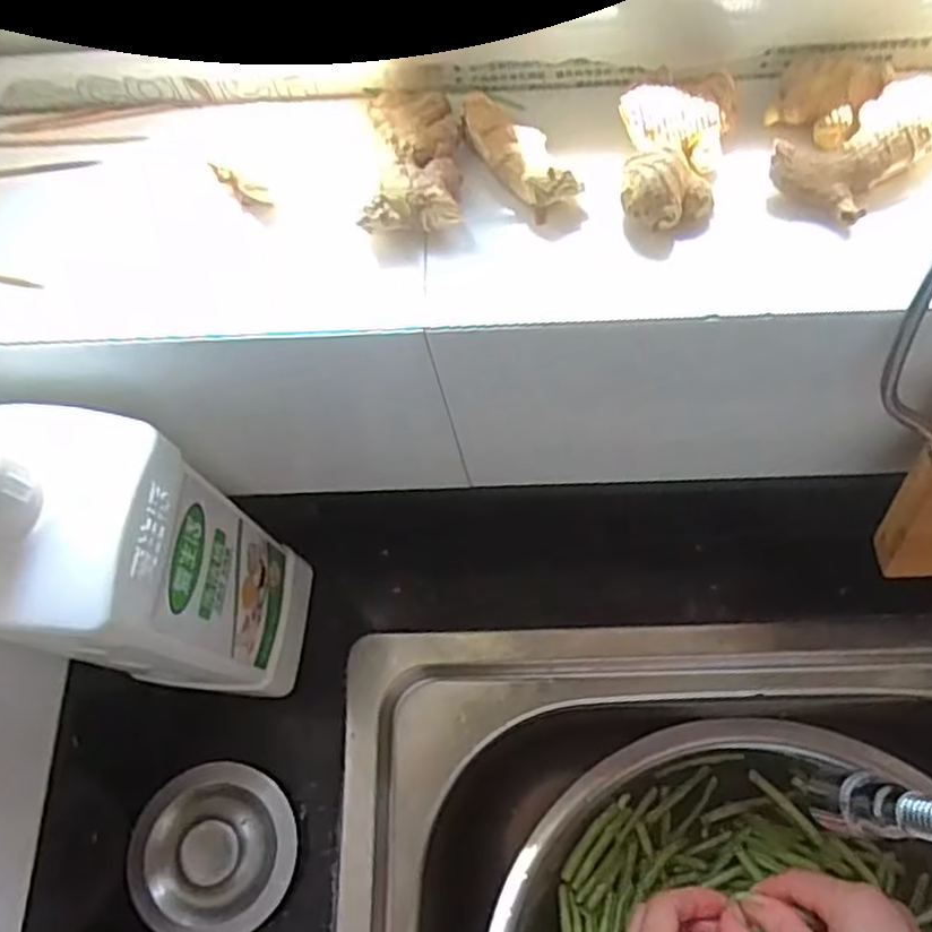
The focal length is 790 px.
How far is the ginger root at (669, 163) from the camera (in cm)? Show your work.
Endpoints: (666, 73), (666, 233)
True size: about 5.2 cm
Apparent size = 233 - 73 = 160 px
Depth = focal length * true size / apparent size = 790 * 5.2 / 160 = 25.7 cm
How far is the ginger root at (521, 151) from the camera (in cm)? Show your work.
Endpoints: (469, 93), (558, 207)
True size: about 4.8 cm
Apparent size = sqrt((558 - 469)^2 + (207 - 93)^2) = 145 px
Depth = focal length * true size / apparent size = 790 * 4.8 / 145 = 26.2 cm
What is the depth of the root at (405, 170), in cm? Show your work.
Endpoints: (409, 92), (409, 230)
True size: about 4.6 cm
Apparent size = 230 - 92 = 138 px
Depth = focal length * true size / apparent size = 790 * 4.6 / 138 = 26.3 cm
